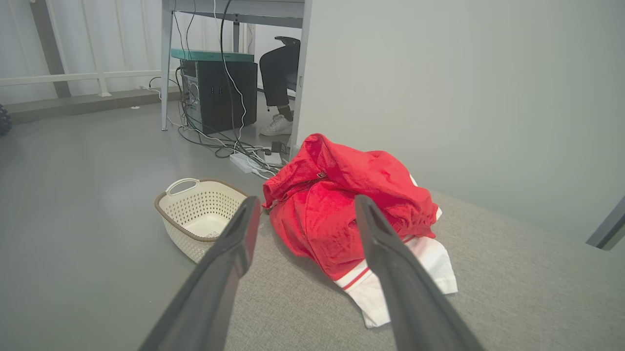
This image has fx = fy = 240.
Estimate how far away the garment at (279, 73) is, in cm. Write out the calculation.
Actual size ~ 34.3 cm
Opposite edges: (279, 48), (279, 105)
Size in the image = 105 - 48 = 57 px
Depth = focal length * actual size / size in the image = 240 * 34.3 / 57 = 144.4 cm
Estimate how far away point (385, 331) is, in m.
0.231
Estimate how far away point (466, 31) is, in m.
0.612
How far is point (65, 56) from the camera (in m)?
1.591
